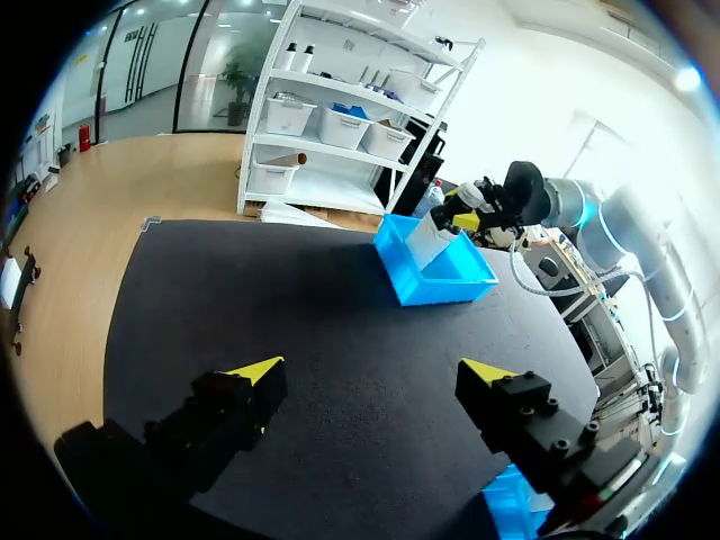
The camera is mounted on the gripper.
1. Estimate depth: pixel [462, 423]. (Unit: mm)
It's about 285 mm away.
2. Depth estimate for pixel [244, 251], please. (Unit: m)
0.34 m.
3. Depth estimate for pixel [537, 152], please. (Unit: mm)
It's roughly 2077 mm from the lens.
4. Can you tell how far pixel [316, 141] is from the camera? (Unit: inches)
49 in.
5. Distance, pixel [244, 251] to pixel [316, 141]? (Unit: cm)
Around 119 cm.
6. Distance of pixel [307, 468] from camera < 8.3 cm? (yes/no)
No.
